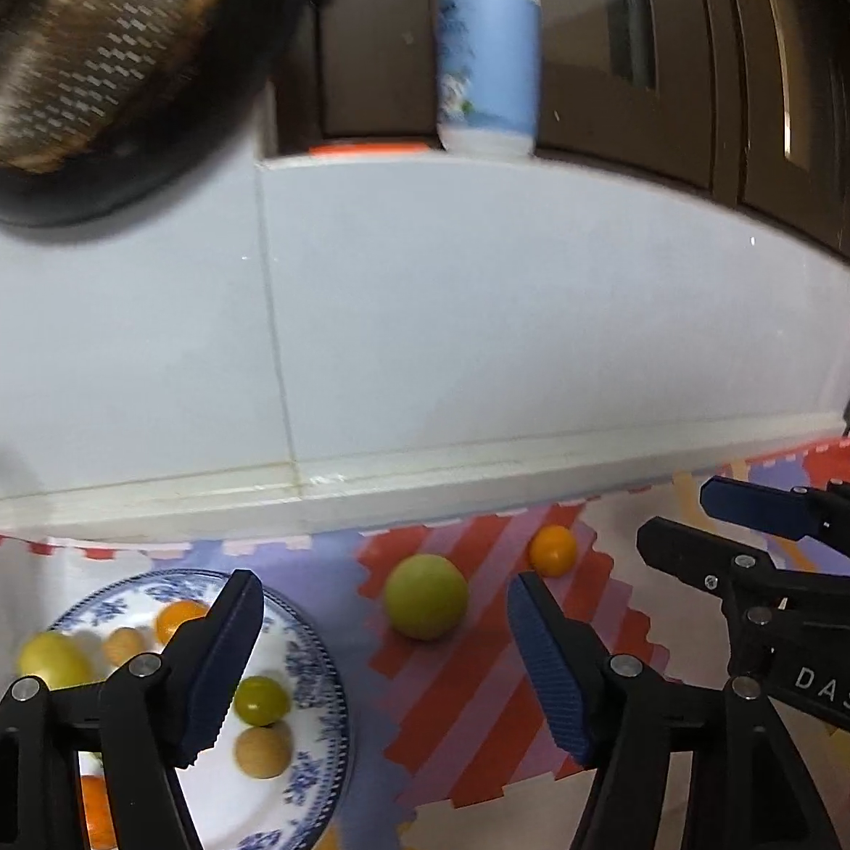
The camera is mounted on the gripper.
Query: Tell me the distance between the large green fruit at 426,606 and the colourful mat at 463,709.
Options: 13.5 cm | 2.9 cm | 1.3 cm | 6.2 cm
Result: 6.2 cm
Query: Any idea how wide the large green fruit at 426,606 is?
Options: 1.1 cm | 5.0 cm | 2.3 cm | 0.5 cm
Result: 5.0 cm
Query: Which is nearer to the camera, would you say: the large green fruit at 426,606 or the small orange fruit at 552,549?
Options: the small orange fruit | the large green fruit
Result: the large green fruit
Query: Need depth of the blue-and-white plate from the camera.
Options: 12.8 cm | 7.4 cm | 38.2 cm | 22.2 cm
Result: 22.2 cm
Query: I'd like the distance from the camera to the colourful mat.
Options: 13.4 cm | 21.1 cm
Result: 21.1 cm
